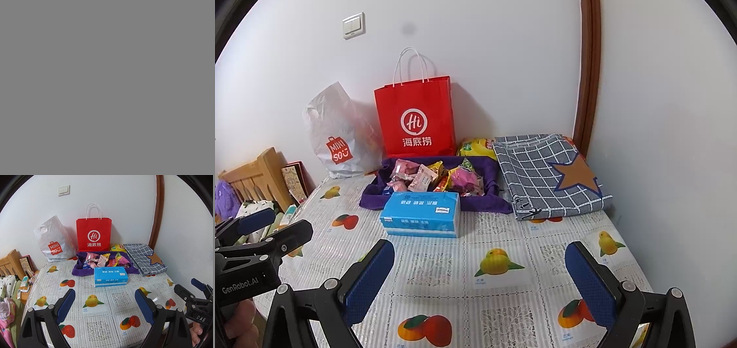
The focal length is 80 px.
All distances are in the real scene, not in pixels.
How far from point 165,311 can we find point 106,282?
31.2 cm

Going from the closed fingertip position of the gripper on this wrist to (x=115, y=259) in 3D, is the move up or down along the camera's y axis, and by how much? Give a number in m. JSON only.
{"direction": "up", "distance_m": 0.085}

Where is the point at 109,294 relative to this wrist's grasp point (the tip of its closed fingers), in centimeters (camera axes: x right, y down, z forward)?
(2.0, 8.6, 22.0)

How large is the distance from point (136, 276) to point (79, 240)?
43.5 centimetres

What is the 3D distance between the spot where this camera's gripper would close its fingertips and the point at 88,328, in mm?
210

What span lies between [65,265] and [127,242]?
1.845ft

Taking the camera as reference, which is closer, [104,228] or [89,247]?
[104,228]

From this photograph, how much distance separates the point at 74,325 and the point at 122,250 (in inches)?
23.13

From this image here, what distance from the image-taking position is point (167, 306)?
282mm

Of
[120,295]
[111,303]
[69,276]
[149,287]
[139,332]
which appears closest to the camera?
[139,332]

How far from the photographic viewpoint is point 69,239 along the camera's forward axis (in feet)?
1.69

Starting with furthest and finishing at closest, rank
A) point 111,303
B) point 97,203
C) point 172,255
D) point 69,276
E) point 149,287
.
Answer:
point 172,255 > point 97,203 > point 69,276 > point 149,287 > point 111,303

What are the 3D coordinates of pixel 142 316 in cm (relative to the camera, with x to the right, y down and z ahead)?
(15.2, 19.7, 26.3)

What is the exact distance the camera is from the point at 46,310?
60 mm

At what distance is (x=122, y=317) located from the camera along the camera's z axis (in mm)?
265

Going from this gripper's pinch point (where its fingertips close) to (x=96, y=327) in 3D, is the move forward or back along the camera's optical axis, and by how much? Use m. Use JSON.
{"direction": "forward", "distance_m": 0.101}

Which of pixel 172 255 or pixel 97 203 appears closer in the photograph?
pixel 97 203

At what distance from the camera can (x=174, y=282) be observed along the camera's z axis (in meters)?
0.49

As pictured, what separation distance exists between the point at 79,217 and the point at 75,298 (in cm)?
54.2

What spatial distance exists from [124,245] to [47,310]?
2.207ft

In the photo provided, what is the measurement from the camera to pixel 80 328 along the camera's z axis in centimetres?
22.2

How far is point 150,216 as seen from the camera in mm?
567

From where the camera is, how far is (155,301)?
12.41 inches

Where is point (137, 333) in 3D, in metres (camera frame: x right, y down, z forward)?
(0.116, 0.238, 0.208)

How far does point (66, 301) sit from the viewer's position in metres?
0.08

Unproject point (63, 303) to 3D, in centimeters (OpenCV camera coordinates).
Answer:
(-4.6, 3.9, 7.5)

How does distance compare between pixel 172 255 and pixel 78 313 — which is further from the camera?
pixel 172 255
